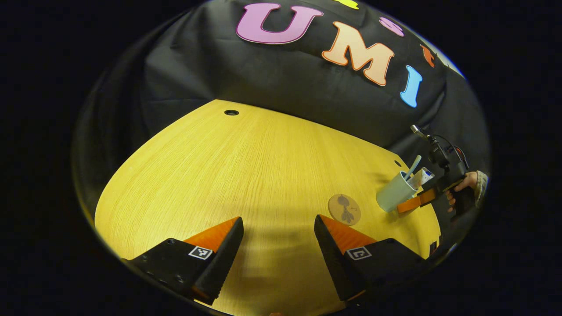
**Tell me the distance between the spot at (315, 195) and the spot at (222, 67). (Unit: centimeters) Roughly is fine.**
about 60 cm

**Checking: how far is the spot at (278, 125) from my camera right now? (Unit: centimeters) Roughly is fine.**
about 46 cm

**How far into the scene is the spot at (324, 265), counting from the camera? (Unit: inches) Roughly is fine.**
about 6 in

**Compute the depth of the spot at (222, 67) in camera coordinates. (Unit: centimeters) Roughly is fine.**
about 40 cm

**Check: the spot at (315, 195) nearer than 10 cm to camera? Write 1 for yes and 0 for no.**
0

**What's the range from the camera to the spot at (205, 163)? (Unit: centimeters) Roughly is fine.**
about 24 cm

